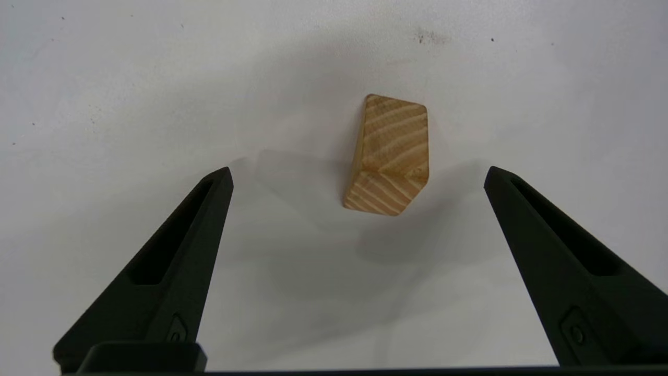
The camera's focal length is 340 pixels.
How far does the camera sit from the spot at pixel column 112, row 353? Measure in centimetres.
5.9
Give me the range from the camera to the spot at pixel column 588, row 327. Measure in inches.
3.0
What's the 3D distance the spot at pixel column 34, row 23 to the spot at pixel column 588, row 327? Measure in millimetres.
197
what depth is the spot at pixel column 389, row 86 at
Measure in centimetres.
13.4
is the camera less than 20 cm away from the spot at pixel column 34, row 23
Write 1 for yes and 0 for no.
1
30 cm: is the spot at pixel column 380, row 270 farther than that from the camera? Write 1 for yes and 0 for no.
0
